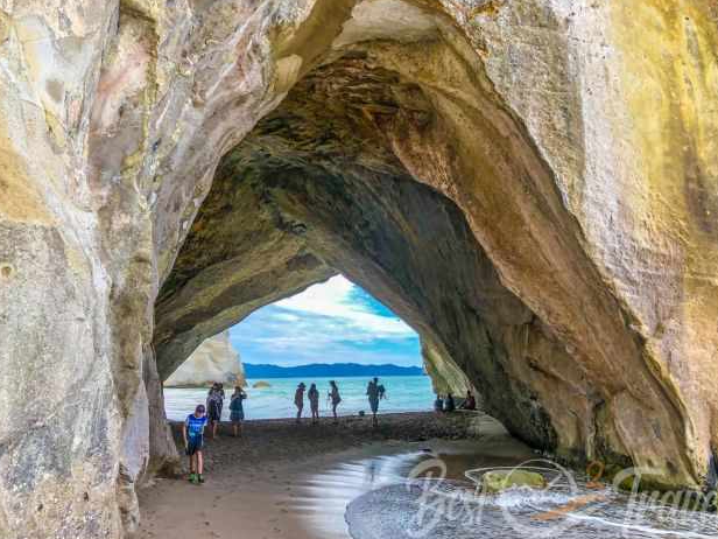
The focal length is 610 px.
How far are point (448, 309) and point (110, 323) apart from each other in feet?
33.9

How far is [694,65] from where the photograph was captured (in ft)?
29.8

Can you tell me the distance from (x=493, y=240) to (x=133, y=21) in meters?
6.79

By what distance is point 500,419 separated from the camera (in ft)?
50.9

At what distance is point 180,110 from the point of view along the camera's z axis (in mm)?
6062

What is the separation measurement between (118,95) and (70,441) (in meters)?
2.81

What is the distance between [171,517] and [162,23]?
5.19 m

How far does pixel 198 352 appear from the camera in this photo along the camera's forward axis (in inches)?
1962

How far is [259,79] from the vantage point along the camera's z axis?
23.5 feet

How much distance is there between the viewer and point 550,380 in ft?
39.6

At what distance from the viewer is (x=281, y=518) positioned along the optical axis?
7.24 meters

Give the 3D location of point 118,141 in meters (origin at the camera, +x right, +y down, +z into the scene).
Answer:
(-2.02, -1.07, 5.14)

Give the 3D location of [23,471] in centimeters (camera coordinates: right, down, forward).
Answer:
(-195, 118, 356)

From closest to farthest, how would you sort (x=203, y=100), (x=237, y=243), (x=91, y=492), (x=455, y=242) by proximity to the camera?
(x=91, y=492), (x=203, y=100), (x=455, y=242), (x=237, y=243)

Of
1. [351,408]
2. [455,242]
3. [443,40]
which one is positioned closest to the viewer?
[443,40]

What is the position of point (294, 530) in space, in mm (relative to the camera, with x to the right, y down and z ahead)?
(-716, 2883, 6768)

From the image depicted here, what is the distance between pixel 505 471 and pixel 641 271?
3.89 meters

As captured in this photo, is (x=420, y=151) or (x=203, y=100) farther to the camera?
(x=420, y=151)

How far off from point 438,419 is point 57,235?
718 inches

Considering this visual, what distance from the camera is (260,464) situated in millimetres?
11252

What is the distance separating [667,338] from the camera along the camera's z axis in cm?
873

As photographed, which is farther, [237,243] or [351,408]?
[351,408]

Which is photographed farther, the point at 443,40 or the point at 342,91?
the point at 342,91
